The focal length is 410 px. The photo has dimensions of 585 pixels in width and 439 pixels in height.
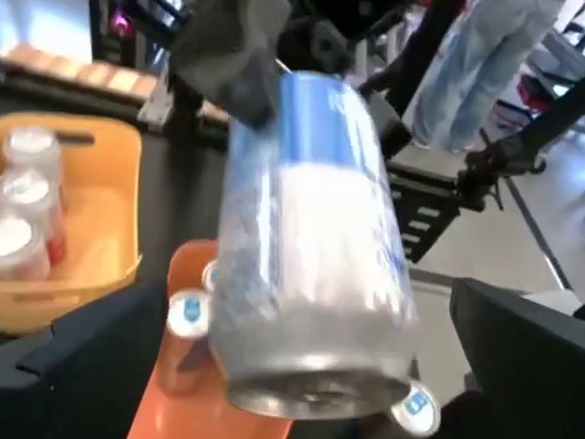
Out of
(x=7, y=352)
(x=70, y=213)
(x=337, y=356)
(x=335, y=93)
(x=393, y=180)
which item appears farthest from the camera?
(x=393, y=180)

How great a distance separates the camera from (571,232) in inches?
101.07

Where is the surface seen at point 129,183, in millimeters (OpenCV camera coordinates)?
(-239, -53, 593)

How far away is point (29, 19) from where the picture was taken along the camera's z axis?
2553 mm

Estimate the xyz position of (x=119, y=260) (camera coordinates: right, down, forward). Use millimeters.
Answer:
(-235, 56, 546)

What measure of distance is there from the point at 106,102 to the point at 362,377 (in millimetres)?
827

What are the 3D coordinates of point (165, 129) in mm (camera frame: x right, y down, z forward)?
(-244, -172, 781)

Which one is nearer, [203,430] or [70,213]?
[203,430]

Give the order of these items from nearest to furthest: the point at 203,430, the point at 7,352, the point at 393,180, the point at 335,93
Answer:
the point at 7,352 < the point at 335,93 < the point at 203,430 < the point at 393,180

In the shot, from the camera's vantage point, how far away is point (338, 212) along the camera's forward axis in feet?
0.467

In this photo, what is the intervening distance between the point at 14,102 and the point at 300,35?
2.314 feet

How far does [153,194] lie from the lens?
66.3 cm

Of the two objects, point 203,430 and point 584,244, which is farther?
point 584,244

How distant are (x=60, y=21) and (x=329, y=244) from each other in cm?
323.5

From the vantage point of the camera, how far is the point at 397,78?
67.0 centimetres

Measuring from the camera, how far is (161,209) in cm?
64.6

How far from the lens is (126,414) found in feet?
0.271

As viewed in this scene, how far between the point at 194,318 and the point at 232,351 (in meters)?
0.265

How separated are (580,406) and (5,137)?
59.8cm

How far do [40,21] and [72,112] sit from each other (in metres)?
2.449

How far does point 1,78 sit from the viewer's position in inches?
28.95

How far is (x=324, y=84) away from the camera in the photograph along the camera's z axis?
183 mm

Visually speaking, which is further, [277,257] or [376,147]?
[376,147]
